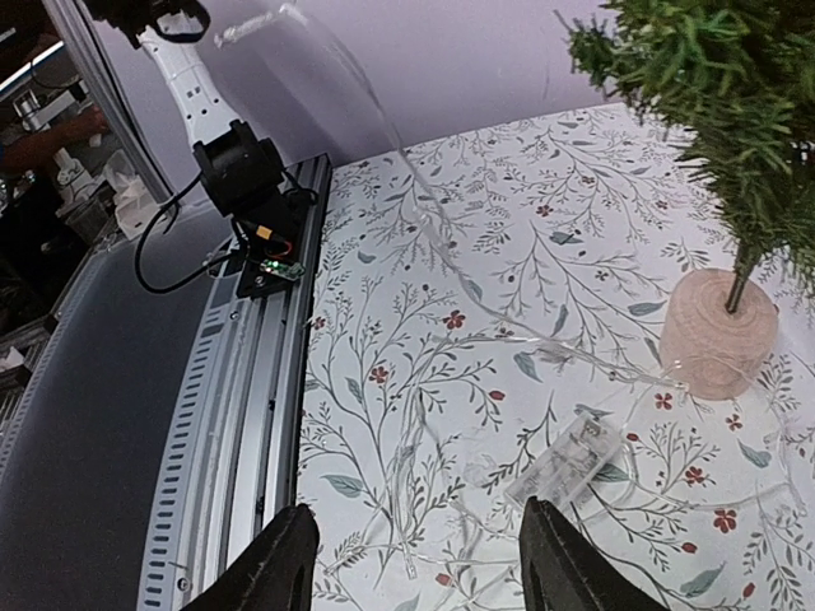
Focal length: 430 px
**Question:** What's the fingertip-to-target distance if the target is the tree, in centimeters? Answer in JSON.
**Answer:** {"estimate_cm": 14.1}

